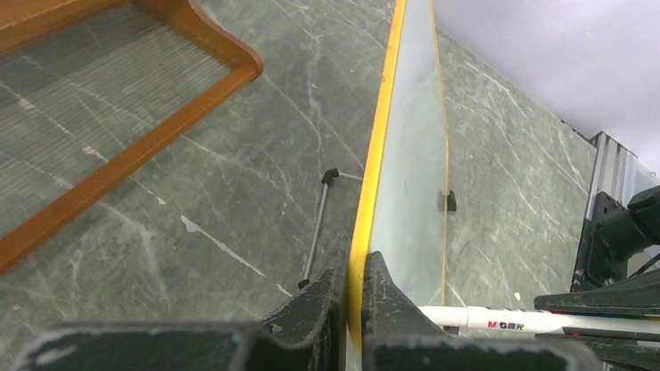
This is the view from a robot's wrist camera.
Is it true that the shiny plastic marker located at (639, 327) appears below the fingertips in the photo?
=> Yes
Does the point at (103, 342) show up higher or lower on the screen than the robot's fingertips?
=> Lower
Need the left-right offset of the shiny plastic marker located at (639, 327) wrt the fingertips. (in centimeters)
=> Right 11.3 centimeters
